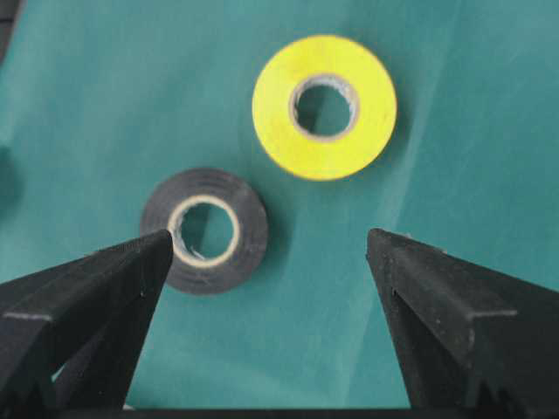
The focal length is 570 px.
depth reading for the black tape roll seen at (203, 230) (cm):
30
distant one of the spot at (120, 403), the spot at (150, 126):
spot at (150, 126)
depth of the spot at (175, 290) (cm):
30
